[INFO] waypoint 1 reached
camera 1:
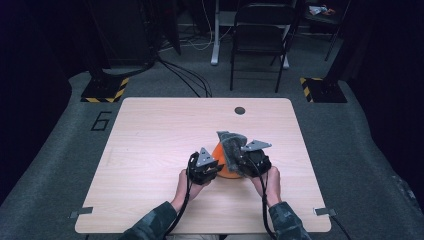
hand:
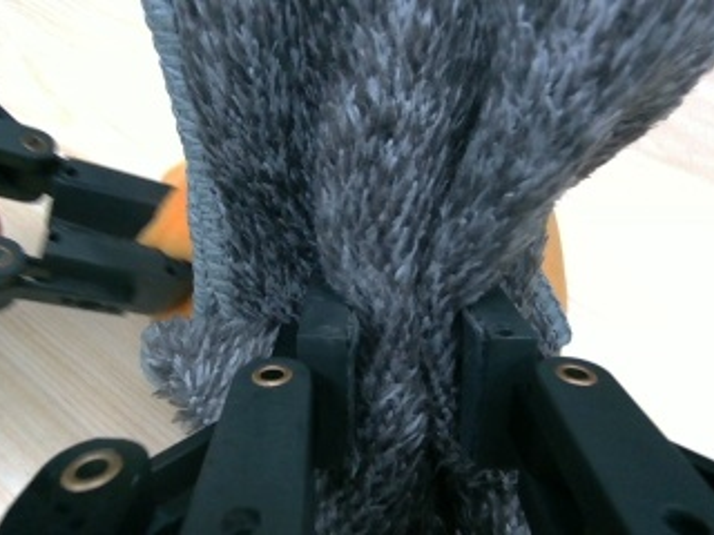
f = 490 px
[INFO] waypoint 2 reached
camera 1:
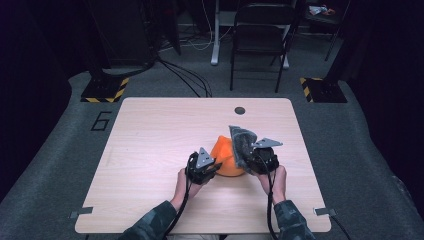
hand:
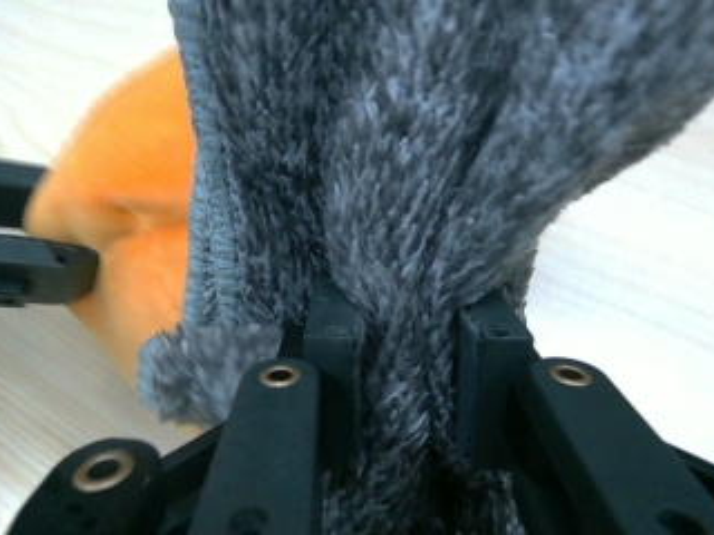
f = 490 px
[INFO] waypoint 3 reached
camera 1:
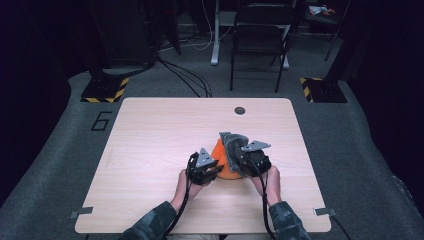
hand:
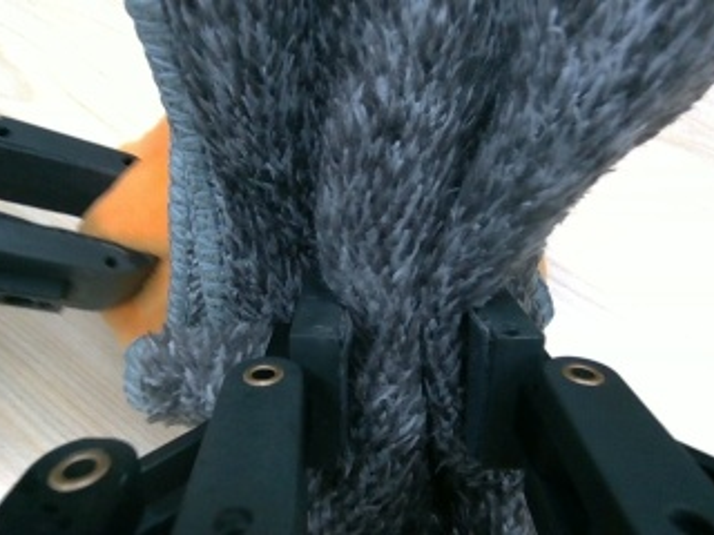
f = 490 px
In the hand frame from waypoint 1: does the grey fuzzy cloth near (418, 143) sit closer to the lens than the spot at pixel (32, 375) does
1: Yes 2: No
1
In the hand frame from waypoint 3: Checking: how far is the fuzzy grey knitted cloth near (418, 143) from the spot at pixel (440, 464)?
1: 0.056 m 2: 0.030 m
1
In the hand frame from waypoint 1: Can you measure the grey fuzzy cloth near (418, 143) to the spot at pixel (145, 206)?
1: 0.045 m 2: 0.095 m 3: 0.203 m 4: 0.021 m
2
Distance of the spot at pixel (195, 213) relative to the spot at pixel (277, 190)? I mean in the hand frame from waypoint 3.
0.017 m
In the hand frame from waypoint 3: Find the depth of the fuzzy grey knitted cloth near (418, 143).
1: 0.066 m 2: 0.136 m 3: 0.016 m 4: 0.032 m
1
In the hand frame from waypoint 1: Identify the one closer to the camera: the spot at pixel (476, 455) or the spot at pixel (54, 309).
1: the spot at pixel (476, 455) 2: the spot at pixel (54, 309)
1
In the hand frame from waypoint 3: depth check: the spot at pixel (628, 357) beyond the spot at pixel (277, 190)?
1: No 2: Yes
2
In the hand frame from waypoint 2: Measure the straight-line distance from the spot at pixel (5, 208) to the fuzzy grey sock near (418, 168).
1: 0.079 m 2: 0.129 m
2
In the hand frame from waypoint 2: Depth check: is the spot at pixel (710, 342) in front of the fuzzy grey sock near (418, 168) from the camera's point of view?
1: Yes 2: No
2
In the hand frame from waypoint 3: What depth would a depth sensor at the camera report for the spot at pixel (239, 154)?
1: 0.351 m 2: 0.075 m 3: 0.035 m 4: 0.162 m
2
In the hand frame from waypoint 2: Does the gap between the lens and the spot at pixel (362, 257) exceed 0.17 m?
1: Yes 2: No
2
